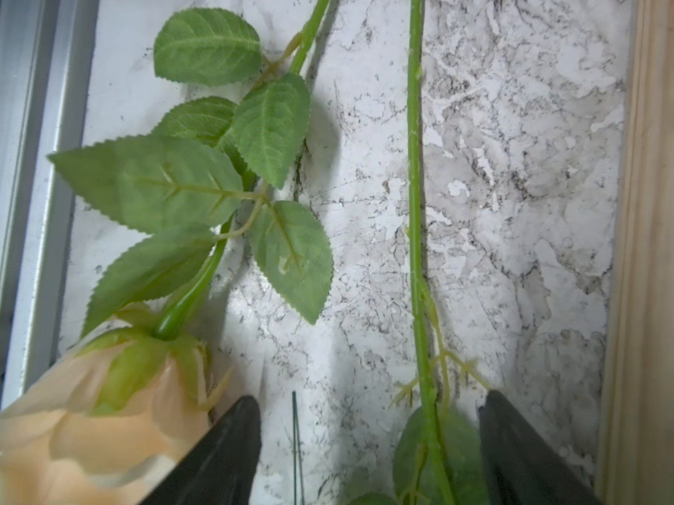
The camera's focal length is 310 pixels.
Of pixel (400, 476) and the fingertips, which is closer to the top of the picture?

the fingertips

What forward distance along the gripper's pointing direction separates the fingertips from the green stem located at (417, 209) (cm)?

6.9 centimeters

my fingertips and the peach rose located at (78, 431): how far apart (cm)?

8.1 centimeters

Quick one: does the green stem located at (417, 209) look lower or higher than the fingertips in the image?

higher

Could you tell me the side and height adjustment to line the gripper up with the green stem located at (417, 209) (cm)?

2.1 centimeters to the right, 3.6 centimeters up

